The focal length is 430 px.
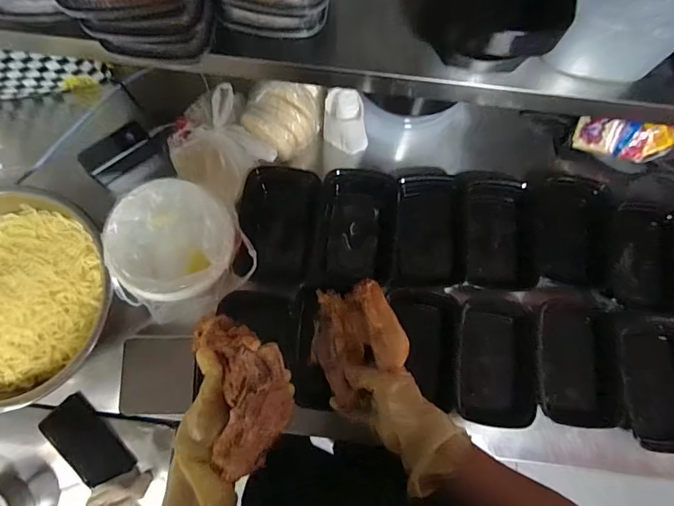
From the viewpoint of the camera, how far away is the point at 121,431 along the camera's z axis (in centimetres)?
73.8

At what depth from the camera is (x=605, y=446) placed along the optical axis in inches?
30.23

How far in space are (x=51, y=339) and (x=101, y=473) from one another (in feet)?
0.830

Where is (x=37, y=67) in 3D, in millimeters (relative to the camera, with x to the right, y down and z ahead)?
(-553, -341, 764)

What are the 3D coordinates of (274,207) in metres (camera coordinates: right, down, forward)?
(-0.132, -0.096, 0.885)

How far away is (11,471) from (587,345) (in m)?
1.067

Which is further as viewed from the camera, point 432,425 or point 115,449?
point 115,449

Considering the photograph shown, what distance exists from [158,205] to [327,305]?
1.028ft

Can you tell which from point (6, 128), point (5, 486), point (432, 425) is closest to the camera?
point (432, 425)

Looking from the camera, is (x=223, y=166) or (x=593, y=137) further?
(x=593, y=137)

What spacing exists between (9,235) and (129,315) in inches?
9.96

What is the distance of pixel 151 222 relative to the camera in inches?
26.75

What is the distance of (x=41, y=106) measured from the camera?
2.894 ft

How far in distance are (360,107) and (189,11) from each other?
0.355 metres

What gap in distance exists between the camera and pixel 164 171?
2.945 ft

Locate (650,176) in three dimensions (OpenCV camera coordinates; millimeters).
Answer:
(628, -155, 879)

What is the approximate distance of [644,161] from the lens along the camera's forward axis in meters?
0.856

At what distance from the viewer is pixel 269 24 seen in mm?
525

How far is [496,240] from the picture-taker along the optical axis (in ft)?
2.670

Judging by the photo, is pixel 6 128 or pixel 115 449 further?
pixel 6 128

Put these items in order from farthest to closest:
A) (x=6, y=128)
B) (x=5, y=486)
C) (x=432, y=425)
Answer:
(x=6, y=128)
(x=5, y=486)
(x=432, y=425)

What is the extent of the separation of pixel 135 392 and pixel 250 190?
1.415ft

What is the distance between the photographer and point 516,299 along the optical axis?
80.8 centimetres
